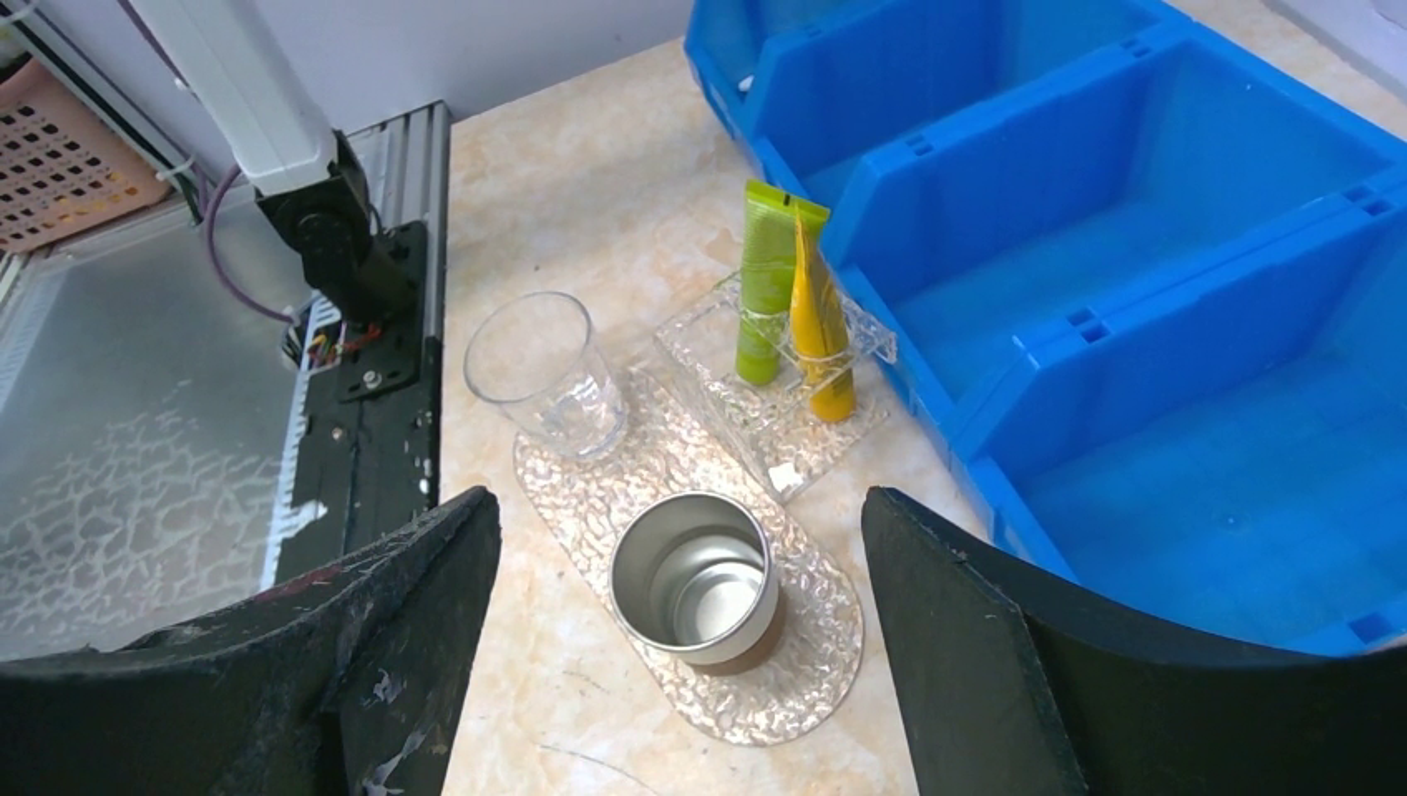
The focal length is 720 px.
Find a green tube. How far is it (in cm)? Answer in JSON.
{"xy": [774, 208], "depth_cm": 36.4}
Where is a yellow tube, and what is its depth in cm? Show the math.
Pixel: (818, 314)
Endpoints: (790, 322), (842, 312)
Size in the image = sqrt((842 - 790)**2 + (322 - 312)**2) = 53 px
True size ~ 2.8 cm
Distance from the camera = focal length * true size / size in the image = 720 * 2.8 / 53 = 38.0 cm
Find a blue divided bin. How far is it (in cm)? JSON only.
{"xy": [1185, 446], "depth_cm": 38.3}
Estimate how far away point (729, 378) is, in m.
0.49
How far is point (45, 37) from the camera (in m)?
0.67
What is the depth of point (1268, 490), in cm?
36.2
